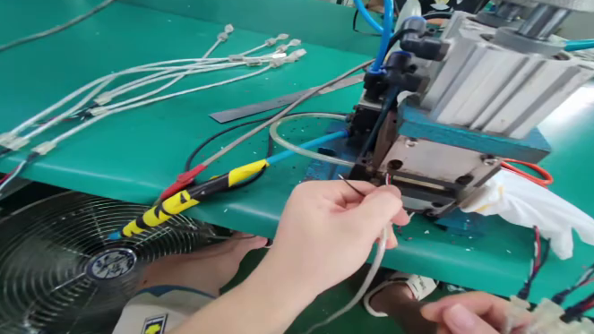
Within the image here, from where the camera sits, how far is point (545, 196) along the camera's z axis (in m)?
0.194

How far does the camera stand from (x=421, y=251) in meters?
0.243

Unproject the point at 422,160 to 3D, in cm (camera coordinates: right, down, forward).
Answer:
(8.4, -0.6, 18.0)

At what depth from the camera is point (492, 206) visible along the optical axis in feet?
0.665

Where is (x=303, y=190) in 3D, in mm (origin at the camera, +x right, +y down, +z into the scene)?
(6, 20, 196)

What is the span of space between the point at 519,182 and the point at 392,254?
0.129 meters

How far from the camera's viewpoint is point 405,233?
255 millimetres

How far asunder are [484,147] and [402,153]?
2.04 inches

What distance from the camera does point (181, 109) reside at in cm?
37.6

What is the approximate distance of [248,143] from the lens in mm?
337

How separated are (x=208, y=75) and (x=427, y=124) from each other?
1.340 feet

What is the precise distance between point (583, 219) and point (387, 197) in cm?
16.3

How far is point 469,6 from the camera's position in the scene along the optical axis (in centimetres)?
103.1

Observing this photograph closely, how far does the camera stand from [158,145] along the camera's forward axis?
320mm

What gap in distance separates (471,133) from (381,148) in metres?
0.062

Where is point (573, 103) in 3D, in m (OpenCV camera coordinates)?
(0.777, -0.235, 0.668)

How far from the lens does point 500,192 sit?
195 millimetres
